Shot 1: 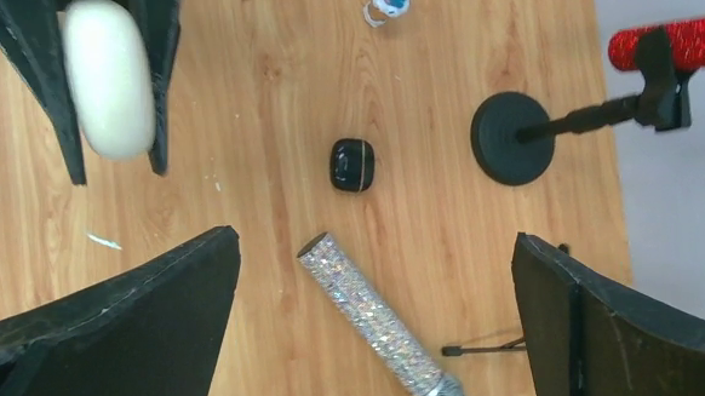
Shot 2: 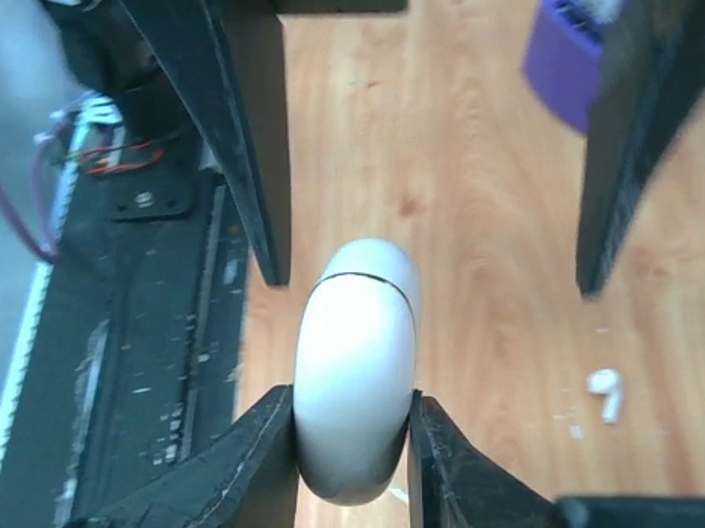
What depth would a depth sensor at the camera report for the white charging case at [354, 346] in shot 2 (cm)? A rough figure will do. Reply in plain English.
Somewhere near 11 centimetres.

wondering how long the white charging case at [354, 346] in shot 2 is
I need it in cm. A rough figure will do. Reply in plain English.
It's 5 centimetres long.

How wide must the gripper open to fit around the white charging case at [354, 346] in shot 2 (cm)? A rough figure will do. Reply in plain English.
That'd be about 2 centimetres.

